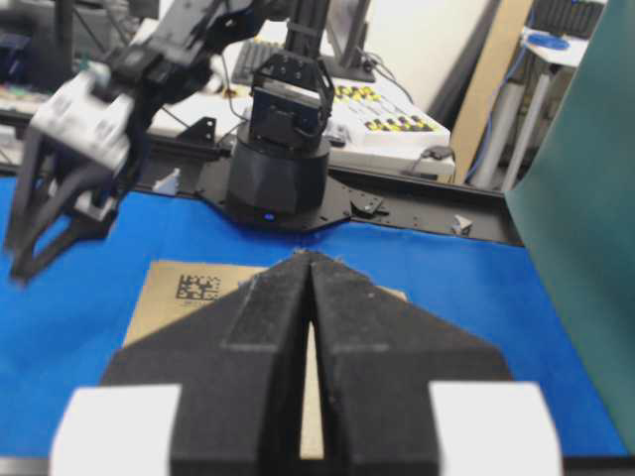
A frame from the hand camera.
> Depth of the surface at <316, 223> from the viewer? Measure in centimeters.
80
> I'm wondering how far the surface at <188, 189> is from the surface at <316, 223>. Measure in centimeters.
18
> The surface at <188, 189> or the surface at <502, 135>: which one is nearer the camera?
surface at <188, 189>
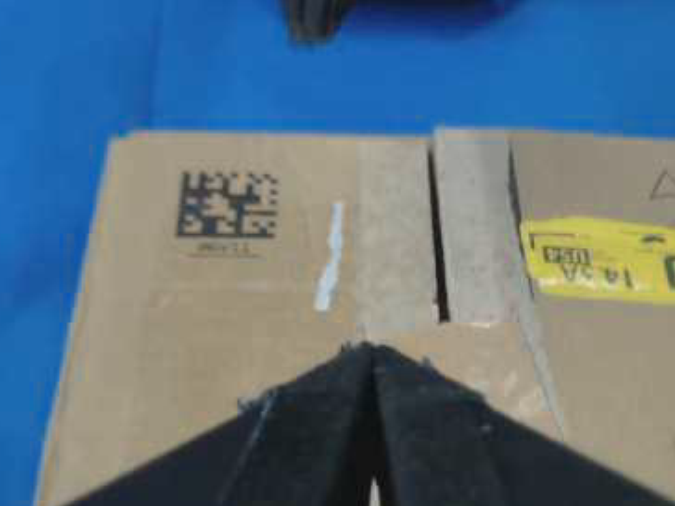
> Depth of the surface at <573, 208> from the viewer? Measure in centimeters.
38
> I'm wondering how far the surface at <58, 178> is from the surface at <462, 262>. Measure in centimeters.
25
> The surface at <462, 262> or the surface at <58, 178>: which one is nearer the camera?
surface at <462, 262>
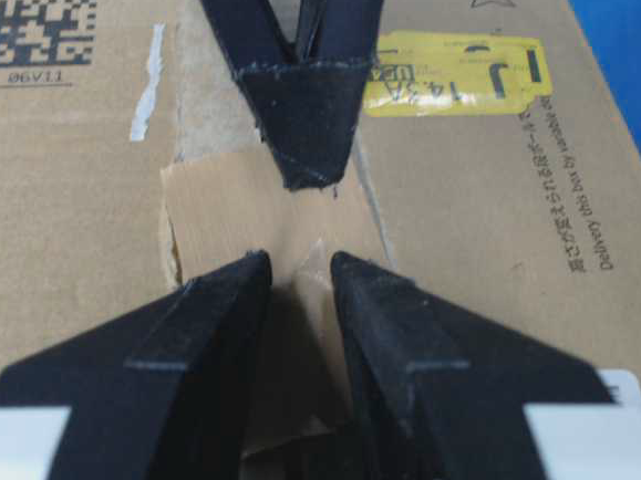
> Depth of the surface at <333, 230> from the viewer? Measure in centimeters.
18
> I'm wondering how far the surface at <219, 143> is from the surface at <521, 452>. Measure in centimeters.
14
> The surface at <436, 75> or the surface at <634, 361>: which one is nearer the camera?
surface at <634, 361>
